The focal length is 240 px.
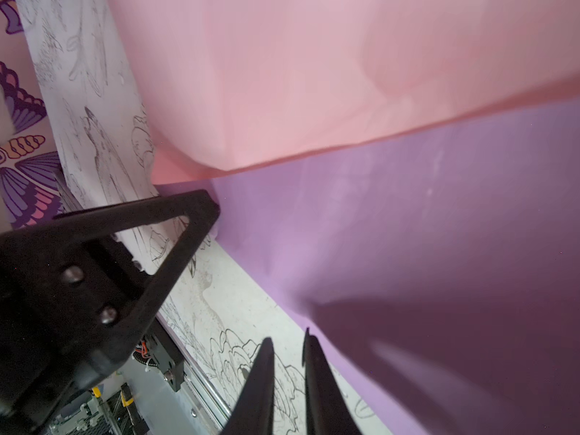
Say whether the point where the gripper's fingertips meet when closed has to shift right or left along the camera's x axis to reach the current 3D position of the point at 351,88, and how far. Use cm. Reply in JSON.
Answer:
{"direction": "right", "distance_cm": 1.8}

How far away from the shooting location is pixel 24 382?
0.282 ft

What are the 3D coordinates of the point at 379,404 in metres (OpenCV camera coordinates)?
(0.038, 0.073, 0.105)

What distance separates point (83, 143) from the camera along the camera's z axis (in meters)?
0.268

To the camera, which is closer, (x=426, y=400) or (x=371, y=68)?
(x=371, y=68)

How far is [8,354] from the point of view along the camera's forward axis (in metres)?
0.085

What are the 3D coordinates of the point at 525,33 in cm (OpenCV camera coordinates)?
(4.5, -3.3, 4.7)

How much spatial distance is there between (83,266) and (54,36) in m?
0.259

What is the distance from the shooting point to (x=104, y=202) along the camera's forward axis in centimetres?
28.6

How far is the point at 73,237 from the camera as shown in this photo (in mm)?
97

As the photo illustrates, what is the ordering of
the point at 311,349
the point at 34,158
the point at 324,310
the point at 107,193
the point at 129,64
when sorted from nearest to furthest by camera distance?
the point at 311,349 < the point at 324,310 < the point at 129,64 < the point at 107,193 < the point at 34,158

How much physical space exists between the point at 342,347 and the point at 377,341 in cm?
1.9

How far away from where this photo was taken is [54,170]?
0.435 metres

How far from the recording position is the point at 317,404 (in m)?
0.065

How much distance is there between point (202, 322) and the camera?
0.205 metres

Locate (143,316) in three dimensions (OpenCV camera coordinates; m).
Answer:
(-0.064, 0.040, 0.107)

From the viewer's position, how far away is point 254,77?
0.260 ft

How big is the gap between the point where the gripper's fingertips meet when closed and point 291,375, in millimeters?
60

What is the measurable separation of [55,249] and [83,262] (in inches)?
0.46

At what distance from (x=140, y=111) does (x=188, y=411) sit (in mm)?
325

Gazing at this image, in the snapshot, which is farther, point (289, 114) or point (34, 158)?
point (34, 158)

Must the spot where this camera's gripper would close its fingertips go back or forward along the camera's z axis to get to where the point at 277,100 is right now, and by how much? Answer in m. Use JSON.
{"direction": "back", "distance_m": 0.019}

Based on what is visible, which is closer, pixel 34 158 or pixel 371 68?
pixel 371 68

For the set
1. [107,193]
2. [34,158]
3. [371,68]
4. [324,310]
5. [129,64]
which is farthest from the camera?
[34,158]

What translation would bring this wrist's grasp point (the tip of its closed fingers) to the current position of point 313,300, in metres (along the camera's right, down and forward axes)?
(0.012, -0.014, 0.012)

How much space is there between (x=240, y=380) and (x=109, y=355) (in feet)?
0.388

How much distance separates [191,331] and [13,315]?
0.153 meters
